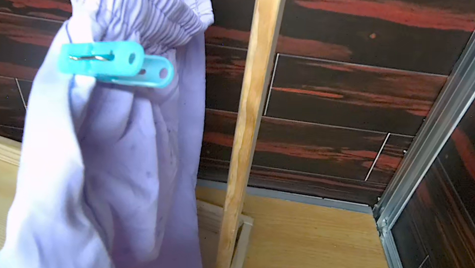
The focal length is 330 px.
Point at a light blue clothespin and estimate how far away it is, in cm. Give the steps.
Position in the image: (119, 63)
Endpoints: (59, 57), (173, 67)
Span in the image = sqrt((173 - 59)^2 + (67 - 57)^2) = 114 px
Physical span: about 5.2 cm
Distance = focal length * physical span / span in the image = 330 * 5.2 / 114 = 15.1 cm
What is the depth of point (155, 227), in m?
0.212
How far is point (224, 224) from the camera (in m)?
0.363
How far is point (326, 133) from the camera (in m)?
0.591
